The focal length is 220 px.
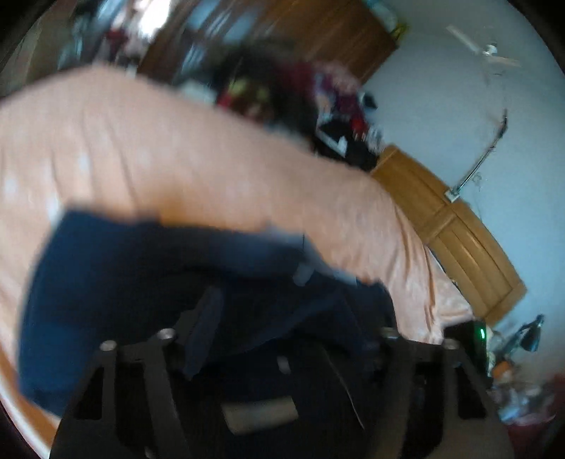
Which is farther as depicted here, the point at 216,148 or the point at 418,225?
the point at 418,225

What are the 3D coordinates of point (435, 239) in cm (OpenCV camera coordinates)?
(99.6, 1.6, 115.3)

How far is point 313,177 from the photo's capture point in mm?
1000

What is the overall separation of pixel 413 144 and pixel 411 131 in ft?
0.492

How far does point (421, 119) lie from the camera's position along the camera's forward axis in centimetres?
140.1

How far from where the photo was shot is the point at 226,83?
1.286 metres

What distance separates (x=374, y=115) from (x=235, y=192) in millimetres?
1975

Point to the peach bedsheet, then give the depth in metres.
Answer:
(176, 159), 0.453 metres

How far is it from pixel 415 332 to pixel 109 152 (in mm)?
991

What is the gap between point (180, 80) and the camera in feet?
4.064

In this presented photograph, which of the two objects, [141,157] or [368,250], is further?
[368,250]

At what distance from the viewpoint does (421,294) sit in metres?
0.776

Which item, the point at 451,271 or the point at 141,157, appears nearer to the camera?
the point at 141,157

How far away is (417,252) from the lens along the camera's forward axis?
939 millimetres

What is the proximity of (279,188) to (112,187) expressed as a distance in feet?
1.726

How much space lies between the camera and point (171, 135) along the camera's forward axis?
0.510 metres

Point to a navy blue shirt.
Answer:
[124, 282]

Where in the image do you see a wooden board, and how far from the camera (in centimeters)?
(459, 247), 101.9 centimeters

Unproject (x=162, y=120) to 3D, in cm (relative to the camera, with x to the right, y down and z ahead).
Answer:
(-36.3, -35.8, 53.9)

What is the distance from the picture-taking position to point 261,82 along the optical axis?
128.4 cm
